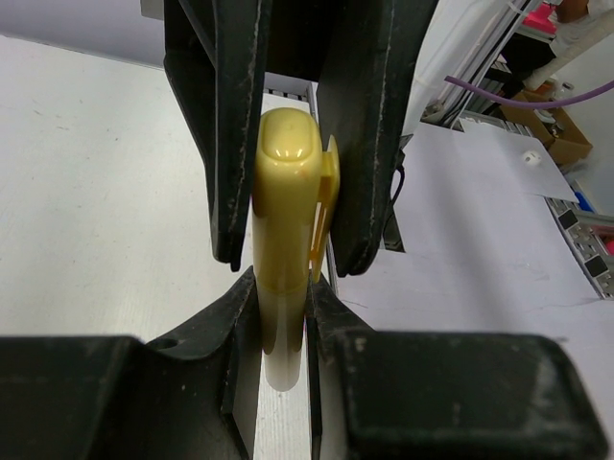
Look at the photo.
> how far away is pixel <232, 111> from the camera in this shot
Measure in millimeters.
around 77 mm
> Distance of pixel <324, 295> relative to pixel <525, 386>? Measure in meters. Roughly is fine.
around 0.08 m
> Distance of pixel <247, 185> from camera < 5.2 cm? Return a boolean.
false
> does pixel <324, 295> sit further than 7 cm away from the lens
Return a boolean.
true
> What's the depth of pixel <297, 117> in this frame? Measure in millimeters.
around 83 mm
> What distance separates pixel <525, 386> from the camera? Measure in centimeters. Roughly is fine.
around 3 cm
